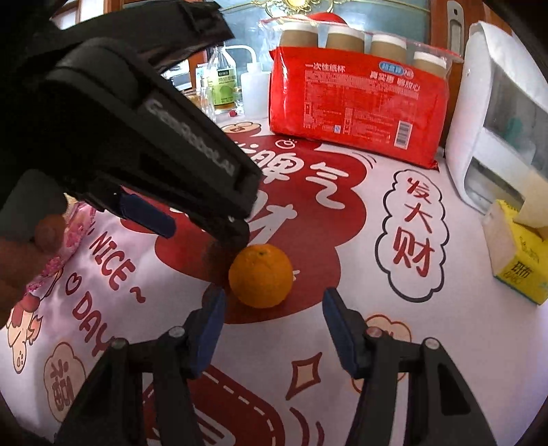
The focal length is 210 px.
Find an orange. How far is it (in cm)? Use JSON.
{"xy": [261, 274], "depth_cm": 11.5}
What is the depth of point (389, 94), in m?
0.206
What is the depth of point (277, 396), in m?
0.096
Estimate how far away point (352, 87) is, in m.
0.220
